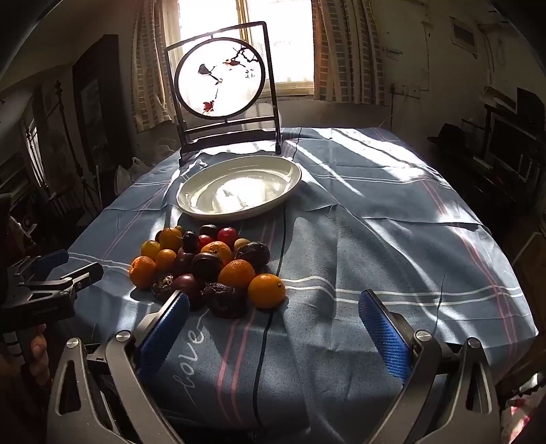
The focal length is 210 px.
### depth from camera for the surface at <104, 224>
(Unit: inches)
16.3 in

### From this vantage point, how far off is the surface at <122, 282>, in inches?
10.1 in

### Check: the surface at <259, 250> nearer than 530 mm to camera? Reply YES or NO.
YES

